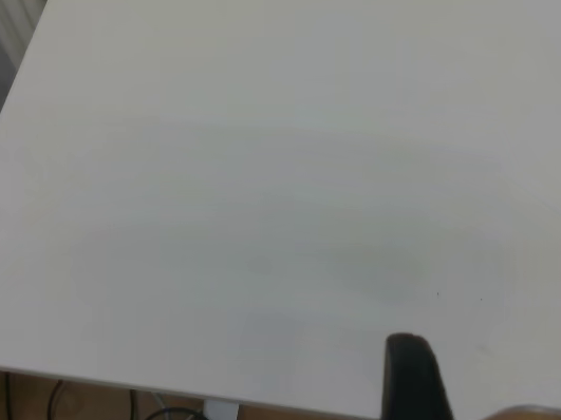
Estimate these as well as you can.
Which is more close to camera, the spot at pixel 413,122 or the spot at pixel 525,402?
the spot at pixel 525,402
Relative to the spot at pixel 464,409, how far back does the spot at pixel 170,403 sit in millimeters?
1138 mm
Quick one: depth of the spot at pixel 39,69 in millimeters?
612 mm
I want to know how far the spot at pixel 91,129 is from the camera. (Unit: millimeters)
576 mm
